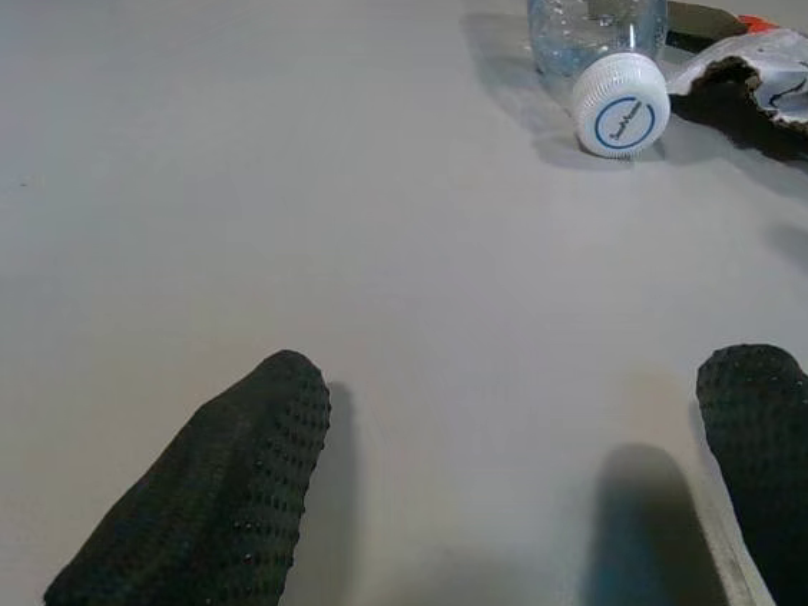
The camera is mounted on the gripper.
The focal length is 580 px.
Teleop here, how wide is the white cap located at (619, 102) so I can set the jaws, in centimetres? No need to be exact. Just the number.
3
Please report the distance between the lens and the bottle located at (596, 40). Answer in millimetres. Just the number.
199
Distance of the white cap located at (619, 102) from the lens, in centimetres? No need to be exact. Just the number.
18
